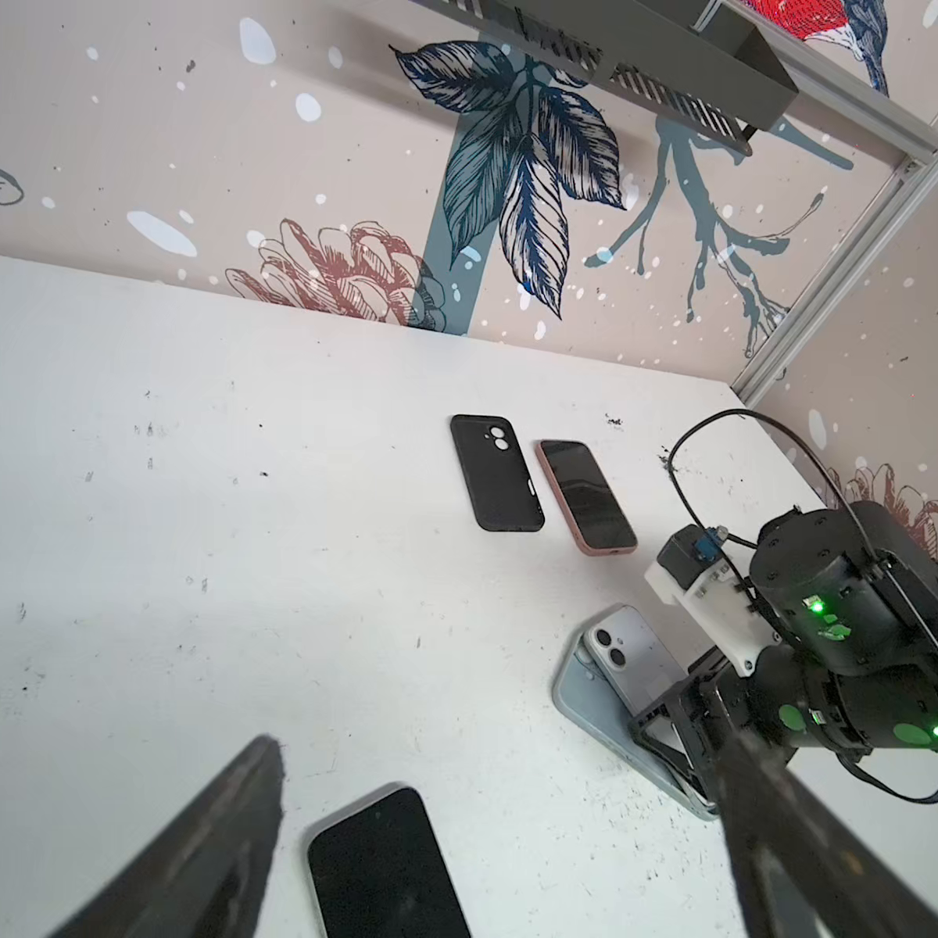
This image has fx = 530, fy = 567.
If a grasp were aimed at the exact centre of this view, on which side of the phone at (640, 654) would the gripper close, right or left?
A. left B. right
A. left

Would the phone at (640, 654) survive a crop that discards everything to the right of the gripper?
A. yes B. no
B. no

